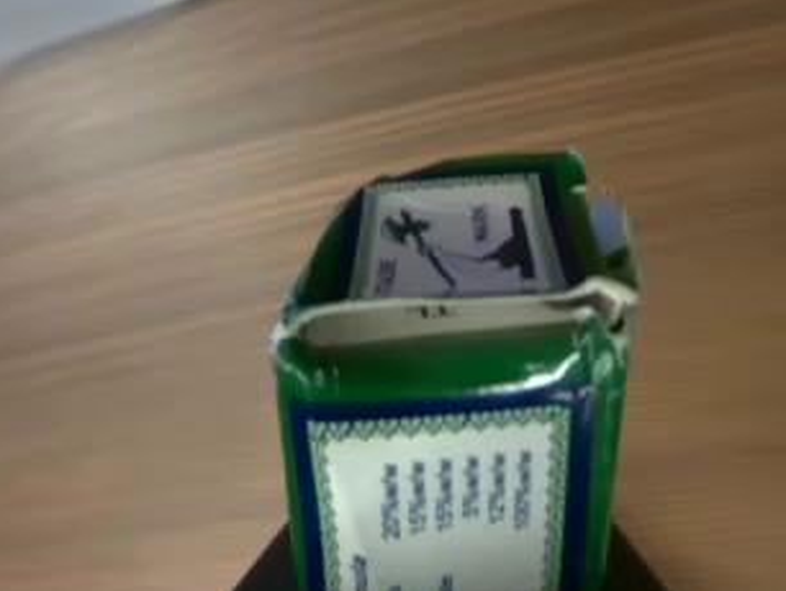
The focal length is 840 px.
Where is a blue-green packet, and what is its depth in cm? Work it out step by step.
Position in the image: (453, 330)
Opposite edges: (281, 420), (620, 420)
Size in the image = 620 − 281 = 339 px
Physical size ≈ 2.4 cm
Depth = focal length × physical size / size in the image = 840 × 2.4 / 339 = 5.9 cm
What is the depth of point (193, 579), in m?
0.25
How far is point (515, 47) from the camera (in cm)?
19.5
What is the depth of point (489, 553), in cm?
6.3
